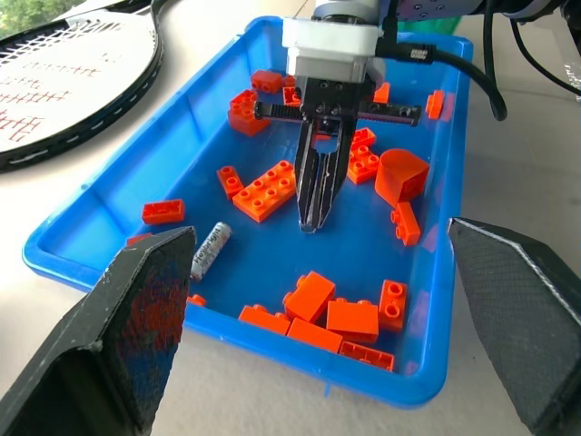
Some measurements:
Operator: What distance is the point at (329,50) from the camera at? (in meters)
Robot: 0.187
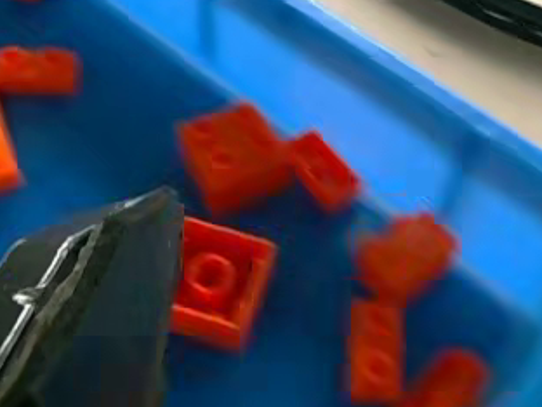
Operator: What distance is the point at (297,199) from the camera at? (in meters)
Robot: 0.239
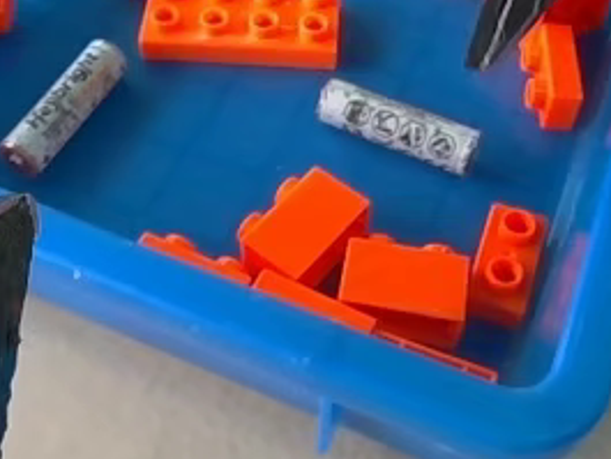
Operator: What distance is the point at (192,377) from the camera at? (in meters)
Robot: 0.224
